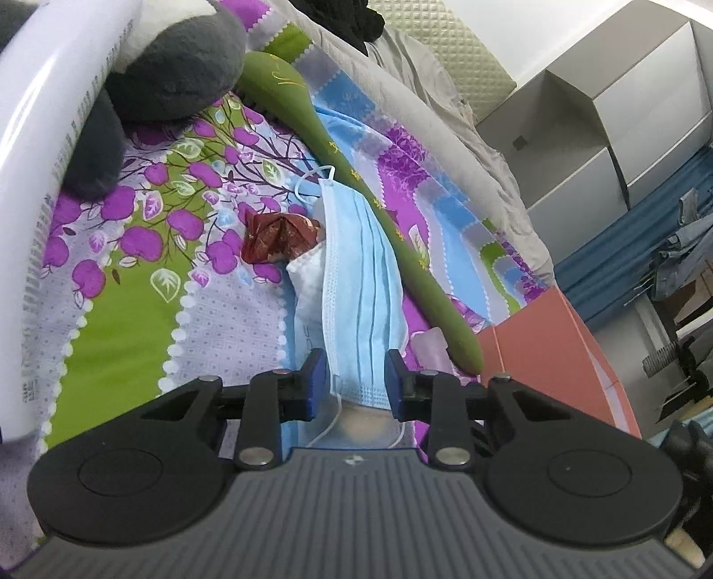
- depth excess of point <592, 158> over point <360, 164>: 1080 mm
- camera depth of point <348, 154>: 390 mm
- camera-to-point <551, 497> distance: 41 mm
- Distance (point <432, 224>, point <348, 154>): 146 mm
